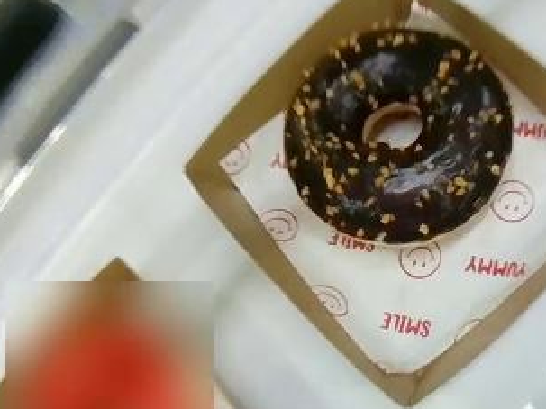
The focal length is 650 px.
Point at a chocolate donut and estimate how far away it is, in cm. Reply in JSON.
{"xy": [377, 191], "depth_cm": 25.0}
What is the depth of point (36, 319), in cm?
27.7
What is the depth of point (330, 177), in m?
0.253
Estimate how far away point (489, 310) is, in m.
0.260
